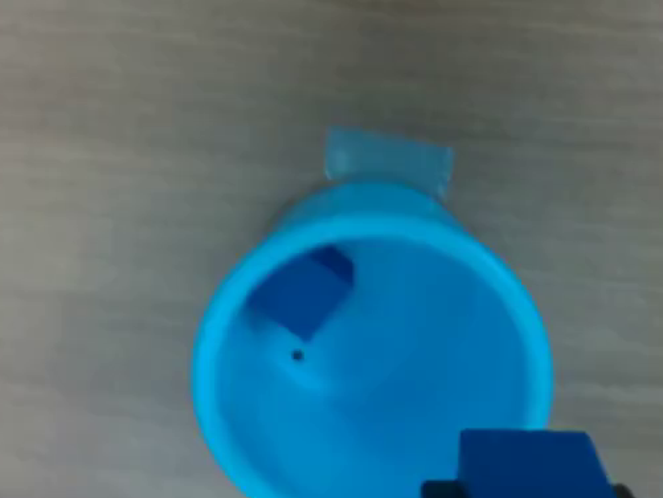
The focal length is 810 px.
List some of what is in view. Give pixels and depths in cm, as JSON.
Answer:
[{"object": "blue bin", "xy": [469, 331], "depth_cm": 27.6}, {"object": "dark blue cube", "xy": [527, 489], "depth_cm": 13.8}]

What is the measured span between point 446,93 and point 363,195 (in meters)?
0.05

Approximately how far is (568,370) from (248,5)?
6.87 inches

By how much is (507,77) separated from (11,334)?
20.0 cm

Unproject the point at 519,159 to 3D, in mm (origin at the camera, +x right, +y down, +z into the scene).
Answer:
(65, -31, 278)

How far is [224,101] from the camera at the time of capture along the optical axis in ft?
0.90

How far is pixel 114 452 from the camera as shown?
0.32m

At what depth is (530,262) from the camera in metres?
0.29

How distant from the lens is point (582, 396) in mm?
306

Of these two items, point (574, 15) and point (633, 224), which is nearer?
point (574, 15)

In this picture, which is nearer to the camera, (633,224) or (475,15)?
(475,15)

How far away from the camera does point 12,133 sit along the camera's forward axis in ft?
0.92

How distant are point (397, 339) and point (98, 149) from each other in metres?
0.12

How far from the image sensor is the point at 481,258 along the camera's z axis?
21.2 centimetres

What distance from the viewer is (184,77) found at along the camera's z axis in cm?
27.3

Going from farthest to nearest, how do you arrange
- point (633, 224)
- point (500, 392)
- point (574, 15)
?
point (633, 224)
point (574, 15)
point (500, 392)

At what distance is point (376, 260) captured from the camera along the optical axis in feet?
0.93

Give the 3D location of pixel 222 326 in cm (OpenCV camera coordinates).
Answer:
(-2.9, 2.1, 21.9)
